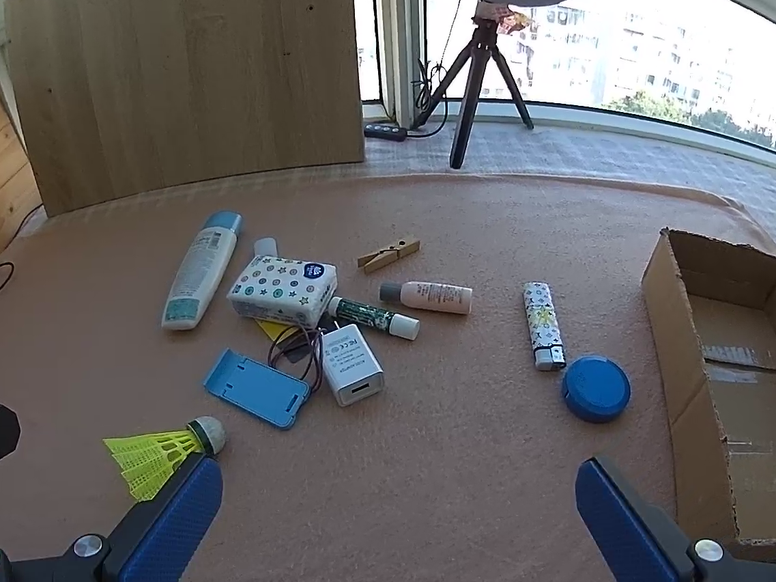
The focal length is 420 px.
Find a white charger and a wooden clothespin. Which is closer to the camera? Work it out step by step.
White charger: pixel (353, 364), depth ≈ 27.5 cm
Wooden clothespin: pixel (388, 256), depth ≈ 36.3 cm
Comparison: 27.5 < 36.3
Answer: white charger
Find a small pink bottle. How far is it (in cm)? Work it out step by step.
Position in the image: (433, 297)
Opposite edges: (378, 292), (470, 301)
Size in pixels = √((470 − 378)² + (301 − 292)²) = 92 px
Physical size ≈ 7.2 cm
Depth = focal length × physical size ÷ size in pixels = 420 × 7.2 ÷ 92 = 32.9 cm
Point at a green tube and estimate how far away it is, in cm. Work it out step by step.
Position in the image: (374, 317)
Opposite edges: (327, 306), (419, 330)
Size in pixels = √((419 − 327)² + (330 − 306)²) = 95 px
Physical size ≈ 7.4 cm
Depth = focal length × physical size ÷ size in pixels = 420 × 7.4 ÷ 95 = 32.7 cm
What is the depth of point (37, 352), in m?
0.33
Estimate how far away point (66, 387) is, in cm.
29.6
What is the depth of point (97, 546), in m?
0.06
